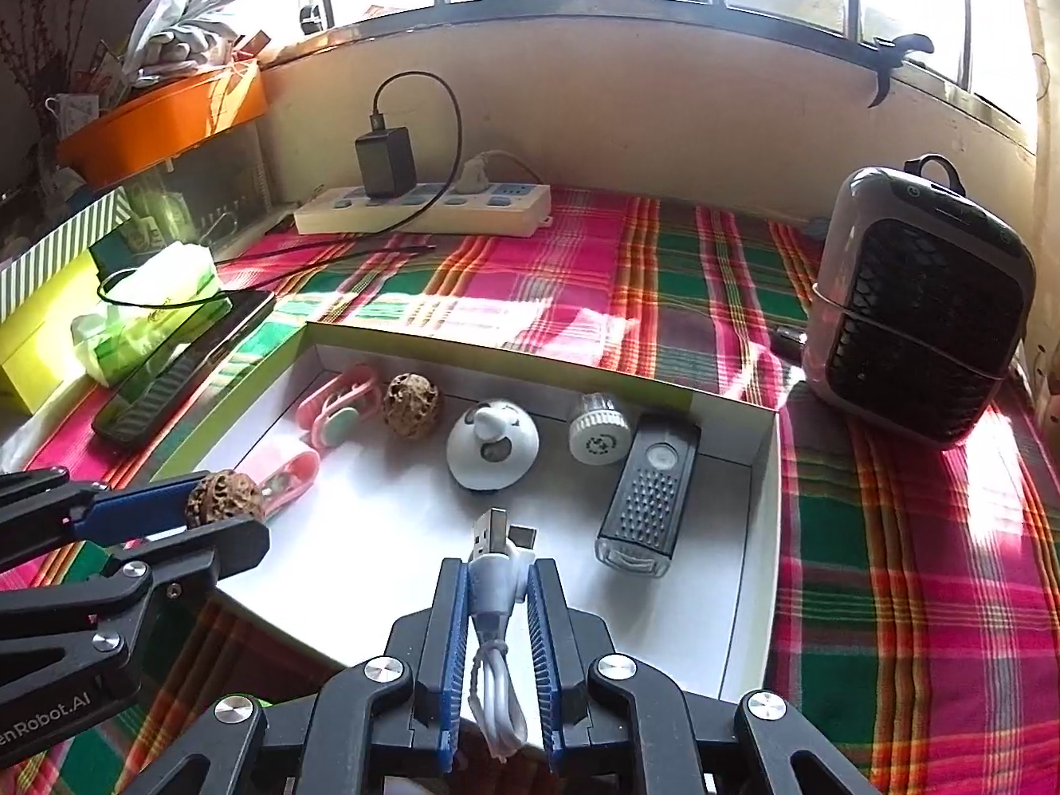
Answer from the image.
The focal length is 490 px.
<question>To avoid crossing, the arm entering from the image's right edge should take which object, the white round gadget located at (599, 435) or the brown bumpy walnut shell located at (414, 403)?
A: the white round gadget
B: the brown bumpy walnut shell</question>
<answer>A</answer>
<question>Sliding the white round gadget away from the brown bumpy walnut shell? Push it left or right, as the camera sees it?
A: left
B: right</question>
<answer>B</answer>
